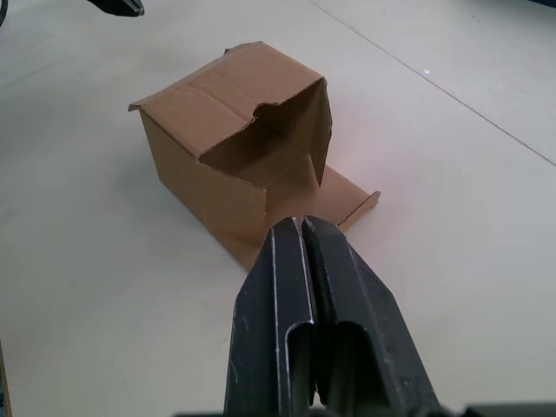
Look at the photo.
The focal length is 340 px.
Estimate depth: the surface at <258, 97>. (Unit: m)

Approx. 0.215 metres.

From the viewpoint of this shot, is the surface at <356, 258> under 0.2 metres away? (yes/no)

Yes.

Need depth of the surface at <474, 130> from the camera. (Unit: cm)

Approx. 29.0 centimetres.

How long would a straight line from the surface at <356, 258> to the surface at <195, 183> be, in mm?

Approx. 158 millimetres.

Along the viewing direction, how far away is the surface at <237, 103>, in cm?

Approx. 21.3 centimetres.

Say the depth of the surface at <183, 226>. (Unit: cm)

Approx. 25.1 centimetres.

